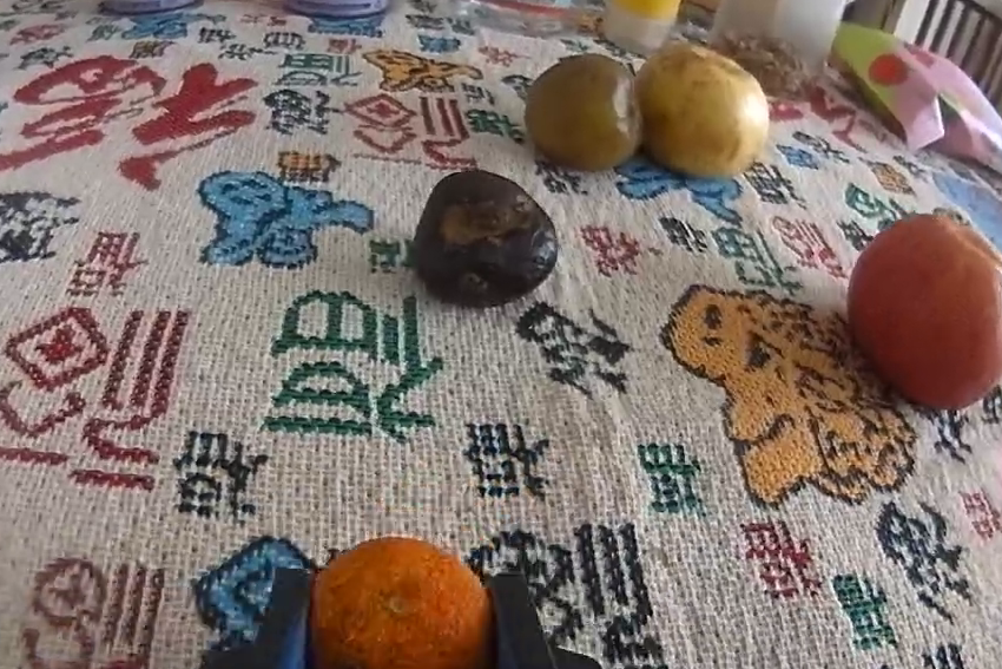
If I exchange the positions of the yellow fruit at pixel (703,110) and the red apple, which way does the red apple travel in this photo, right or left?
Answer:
left
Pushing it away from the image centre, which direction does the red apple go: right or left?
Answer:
right
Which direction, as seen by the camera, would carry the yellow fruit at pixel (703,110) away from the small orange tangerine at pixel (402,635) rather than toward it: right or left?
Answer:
right
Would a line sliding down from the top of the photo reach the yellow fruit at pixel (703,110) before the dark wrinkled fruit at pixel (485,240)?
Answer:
yes
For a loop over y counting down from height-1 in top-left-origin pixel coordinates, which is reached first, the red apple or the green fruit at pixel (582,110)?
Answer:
the red apple
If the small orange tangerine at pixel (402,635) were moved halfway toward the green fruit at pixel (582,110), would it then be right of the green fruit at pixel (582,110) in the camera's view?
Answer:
no
